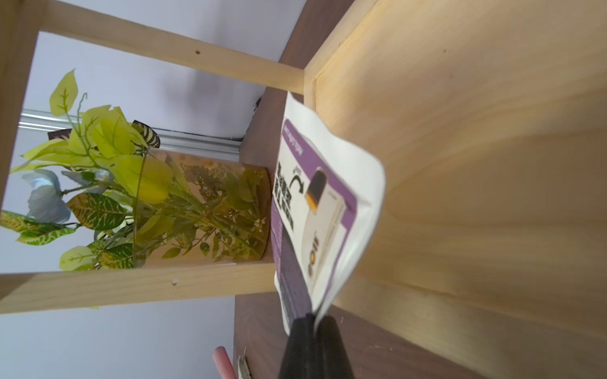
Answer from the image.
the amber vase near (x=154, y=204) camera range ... 33 centimeters.
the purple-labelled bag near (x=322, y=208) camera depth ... 8 centimeters.
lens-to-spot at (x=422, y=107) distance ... 12 centimeters.
